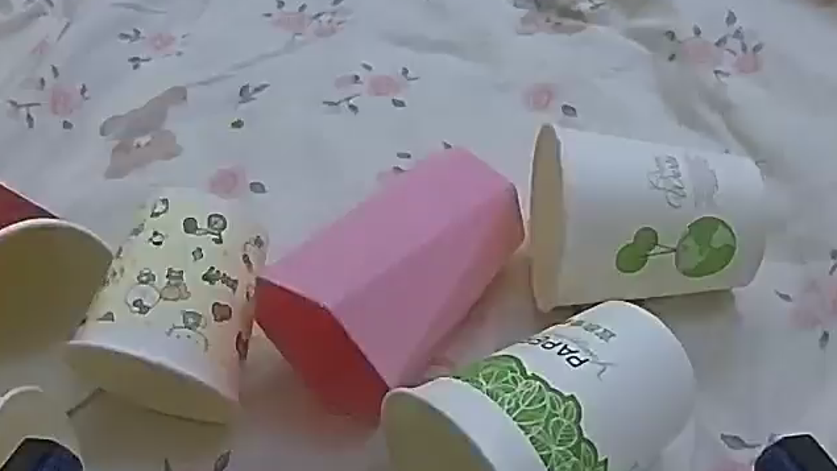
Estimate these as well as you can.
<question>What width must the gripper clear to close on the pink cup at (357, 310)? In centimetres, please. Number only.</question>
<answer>5.7</answer>
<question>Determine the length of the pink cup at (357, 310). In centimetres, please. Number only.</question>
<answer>10.6</answer>
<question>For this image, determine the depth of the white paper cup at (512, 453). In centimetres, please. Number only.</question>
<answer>20.7</answer>
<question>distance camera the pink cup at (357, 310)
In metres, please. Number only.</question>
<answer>0.262</answer>
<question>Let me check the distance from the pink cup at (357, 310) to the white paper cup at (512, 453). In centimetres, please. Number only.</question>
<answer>7.7</answer>
